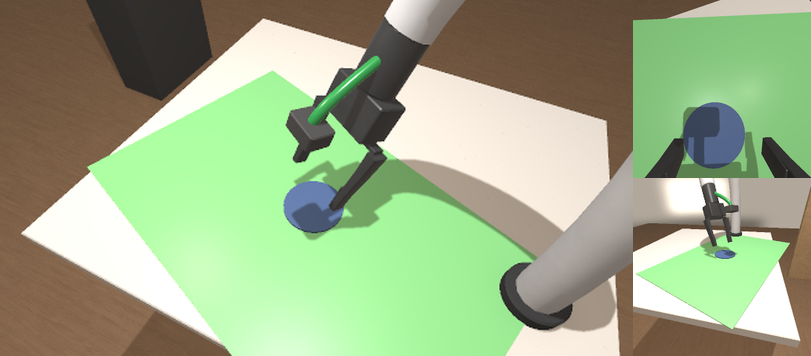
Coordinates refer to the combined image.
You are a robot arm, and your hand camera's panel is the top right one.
closest between the spot at (664, 18) and the coaster at (713, 135) = The coaster at (713, 135).
the spot at (674, 113) observed depth = 17.4 centimeters.
estimated 3D distance, the spot at (711, 128) to the coaster at (713, 135) = 1.1 centimeters.
the spot at (743, 23) depth = 23.6 centimeters.
viewer distance to the spot at (695, 130) = 16.9 centimeters.
